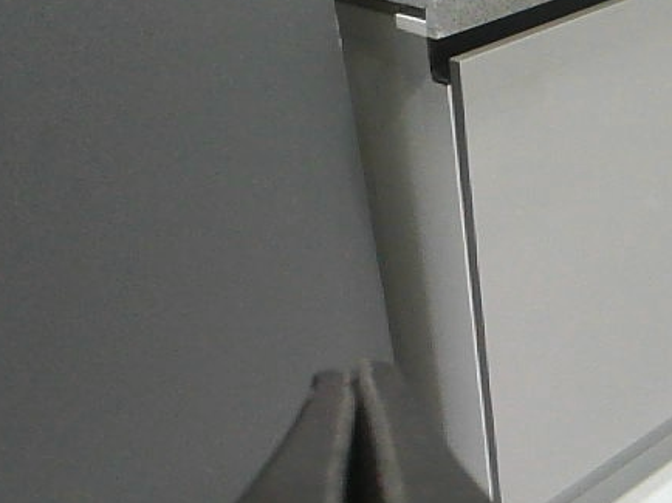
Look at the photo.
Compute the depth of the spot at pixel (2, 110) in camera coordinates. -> About 0.539 m
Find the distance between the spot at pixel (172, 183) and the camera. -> About 0.636 m
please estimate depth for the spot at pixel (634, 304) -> About 1.001 m
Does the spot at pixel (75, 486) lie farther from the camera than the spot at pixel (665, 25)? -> No
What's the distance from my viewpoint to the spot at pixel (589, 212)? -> About 0.880 m
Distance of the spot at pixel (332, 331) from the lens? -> About 0.798 m
